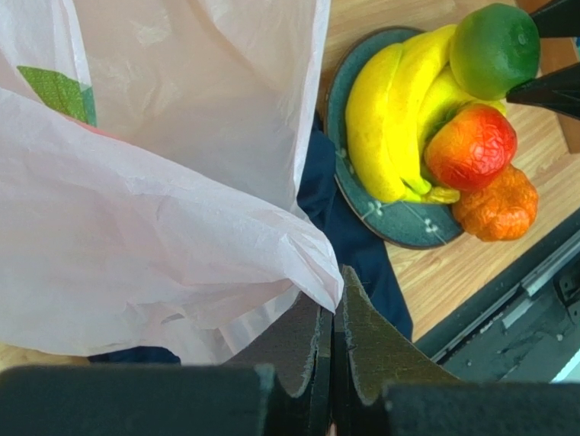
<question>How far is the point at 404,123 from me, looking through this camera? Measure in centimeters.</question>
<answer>about 39.7 cm</answer>
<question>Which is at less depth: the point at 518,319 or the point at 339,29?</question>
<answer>the point at 339,29</answer>
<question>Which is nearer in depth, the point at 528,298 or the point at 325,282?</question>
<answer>the point at 325,282</answer>
